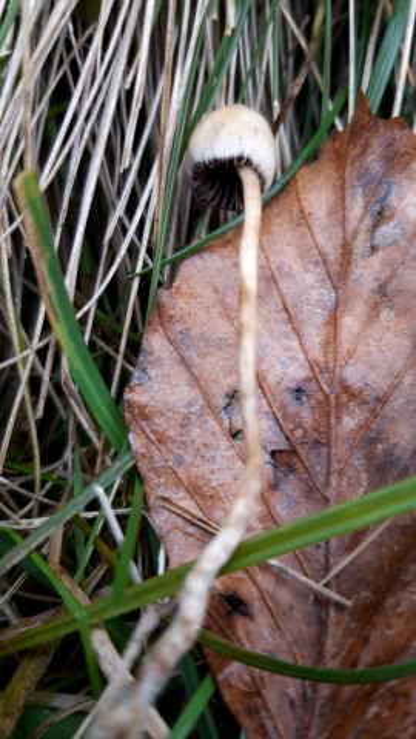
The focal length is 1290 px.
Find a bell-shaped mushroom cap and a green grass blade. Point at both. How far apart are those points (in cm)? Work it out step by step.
Bell-shaped mushroom cap: at (228, 154), depth: about 17.2 cm
Green grass blade: at (65, 313), depth: about 15.6 cm
Offset across the image: about 3.0 cm
Depth offset = 17.2 - 15.6 = 1.6 cm
Distance = sqrt(offset across the image^2 + depth offset^2) = sqrt(3.0^2 + 1.6^2) = 3.4 cm
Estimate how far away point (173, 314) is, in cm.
17.0
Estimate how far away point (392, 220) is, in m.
0.171
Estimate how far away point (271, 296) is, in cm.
17.0
